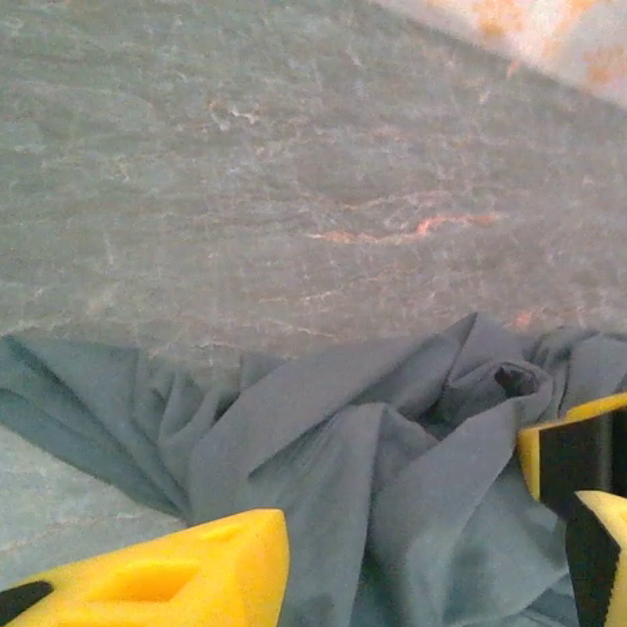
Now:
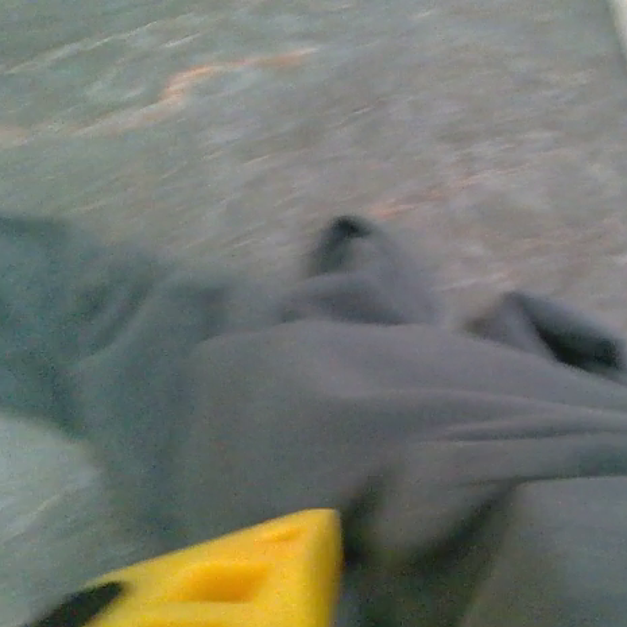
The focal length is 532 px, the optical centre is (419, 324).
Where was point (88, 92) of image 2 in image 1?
[383, 222]
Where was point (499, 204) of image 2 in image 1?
[610, 329]
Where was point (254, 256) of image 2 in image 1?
[450, 324]
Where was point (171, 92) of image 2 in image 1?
[423, 228]
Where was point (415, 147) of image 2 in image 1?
[557, 282]
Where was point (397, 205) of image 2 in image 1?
[539, 314]
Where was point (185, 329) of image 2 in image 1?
[418, 346]
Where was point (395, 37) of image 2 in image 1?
[554, 214]
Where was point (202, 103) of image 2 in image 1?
[437, 236]
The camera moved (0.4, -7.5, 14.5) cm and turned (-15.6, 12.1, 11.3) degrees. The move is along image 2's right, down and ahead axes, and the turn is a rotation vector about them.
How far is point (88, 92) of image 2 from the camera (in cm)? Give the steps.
Match in image 1: (383, 222)
Lens distortion: small
Corrected for the turn = (383, 222) rotated by (15.6, -12.1, -11.3) degrees = (219, 74)
Disparity in x = 219 - 88 = 131 px
Pixels from centre = 219 - 419 = -200 px
Depth = (focal length · move right - pixels from centre · move ahead) / disparity = (532 · 0.4 - (-200) · 14.5) / 131 = (212.8 - (-2900)) / 131 = 3112.8 / 131 = 23.8 cm
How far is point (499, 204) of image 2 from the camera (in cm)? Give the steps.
Match in image 1: (610, 329)
Lens distortion: small
Corrected for the turn = (610, 329) rotated by (15.6, -12.1, -11.3) degrees = (479, 158)
Disparity in y = 158 - 204 = -46 px
Pixels from centre = 158 - 324 = -166 px
Depth = (focal length · move down - pixels from centre · move ahead) / disparity = (532 · (-7.5) - (-166) · 14.5) / (-46) = (-3990 - (-2407)) / (-46) = -1583 / (-46) = 34.4 cm
